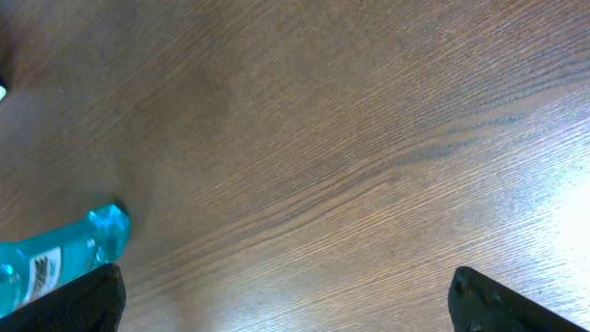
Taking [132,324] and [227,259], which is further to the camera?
[132,324]

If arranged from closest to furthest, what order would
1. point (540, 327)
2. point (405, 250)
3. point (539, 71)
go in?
point (540, 327), point (539, 71), point (405, 250)

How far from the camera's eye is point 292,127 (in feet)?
0.937

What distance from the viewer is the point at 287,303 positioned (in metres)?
0.324

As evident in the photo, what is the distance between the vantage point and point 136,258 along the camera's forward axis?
1.194 ft

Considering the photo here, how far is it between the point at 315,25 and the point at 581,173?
219mm

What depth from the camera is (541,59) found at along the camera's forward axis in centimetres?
23.0

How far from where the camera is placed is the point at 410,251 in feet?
0.926

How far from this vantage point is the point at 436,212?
0.886 feet

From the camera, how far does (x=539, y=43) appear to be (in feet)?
0.750

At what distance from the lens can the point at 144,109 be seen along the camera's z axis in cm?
32.1

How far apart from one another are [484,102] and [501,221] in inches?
3.60

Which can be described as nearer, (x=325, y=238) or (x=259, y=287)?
(x=325, y=238)

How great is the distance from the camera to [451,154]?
10.15 inches

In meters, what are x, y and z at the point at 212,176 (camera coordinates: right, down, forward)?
(-0.079, 0.010, 0.317)

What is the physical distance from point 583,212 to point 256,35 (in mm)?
278

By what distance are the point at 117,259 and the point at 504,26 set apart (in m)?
0.422

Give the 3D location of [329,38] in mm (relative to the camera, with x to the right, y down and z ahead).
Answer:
(27, -100, 263)

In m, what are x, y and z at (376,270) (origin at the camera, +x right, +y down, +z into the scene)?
(0.070, 0.090, 0.293)

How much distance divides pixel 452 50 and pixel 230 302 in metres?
0.302

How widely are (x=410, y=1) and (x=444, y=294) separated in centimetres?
23.2

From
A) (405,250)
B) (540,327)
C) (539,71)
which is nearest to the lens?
(540,327)

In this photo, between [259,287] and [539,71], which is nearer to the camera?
[539,71]
